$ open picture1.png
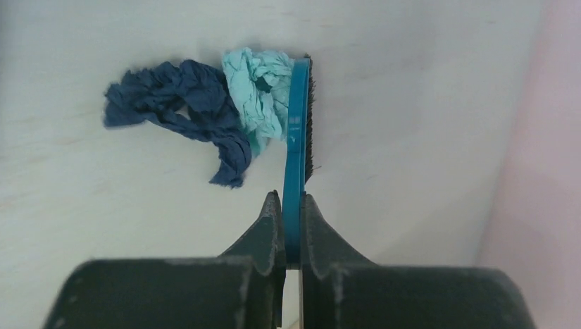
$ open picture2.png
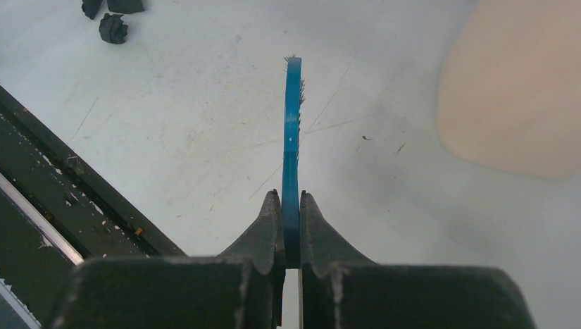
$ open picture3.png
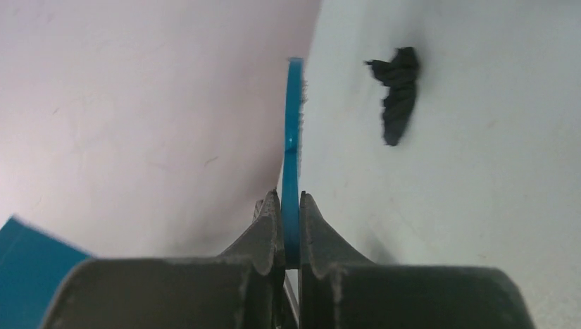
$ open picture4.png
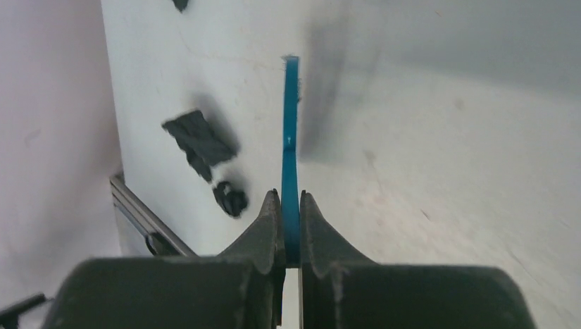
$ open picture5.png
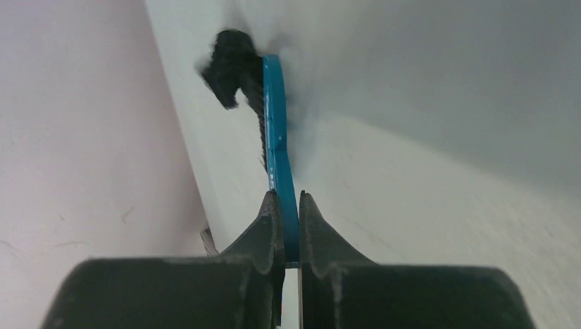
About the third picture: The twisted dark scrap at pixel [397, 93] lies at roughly 26 cm from the camera.
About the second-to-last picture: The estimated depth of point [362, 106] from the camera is 22 cm.
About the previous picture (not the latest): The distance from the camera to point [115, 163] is 68 cm.
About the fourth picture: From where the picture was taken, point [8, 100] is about 51 cm away.
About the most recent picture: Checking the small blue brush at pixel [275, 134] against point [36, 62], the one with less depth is the small blue brush at pixel [275, 134].
